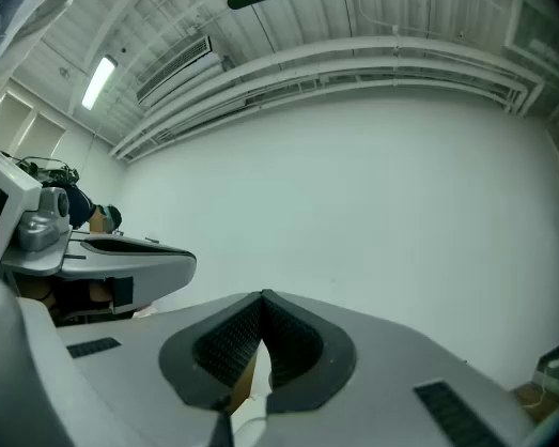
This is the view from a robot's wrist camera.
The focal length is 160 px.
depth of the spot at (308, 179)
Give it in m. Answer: 1.085 m.
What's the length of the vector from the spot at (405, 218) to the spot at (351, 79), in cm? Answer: 126.4 cm.
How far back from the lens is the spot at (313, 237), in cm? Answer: 96.8 cm.
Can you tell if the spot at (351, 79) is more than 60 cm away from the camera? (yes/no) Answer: Yes.
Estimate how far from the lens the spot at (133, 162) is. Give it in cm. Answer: 237.9 cm.
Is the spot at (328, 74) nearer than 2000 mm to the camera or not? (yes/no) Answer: Yes.
